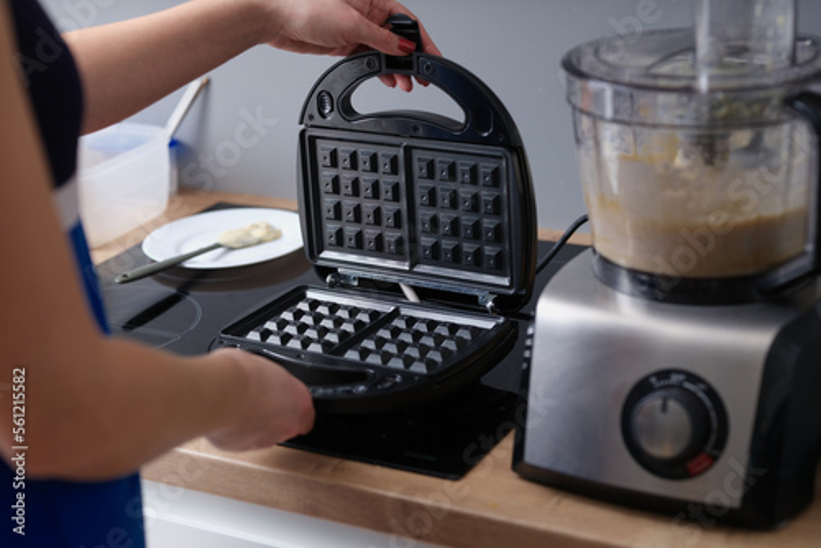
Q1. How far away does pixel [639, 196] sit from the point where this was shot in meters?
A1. roughly 1.19 m

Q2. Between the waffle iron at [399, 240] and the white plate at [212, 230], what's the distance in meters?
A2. roughly 0.33 m

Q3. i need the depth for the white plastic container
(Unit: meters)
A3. roughly 1.76 m

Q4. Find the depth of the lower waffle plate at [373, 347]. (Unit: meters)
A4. roughly 1.35 m

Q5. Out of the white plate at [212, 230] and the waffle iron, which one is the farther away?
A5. the white plate

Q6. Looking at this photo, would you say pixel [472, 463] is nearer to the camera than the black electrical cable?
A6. yes

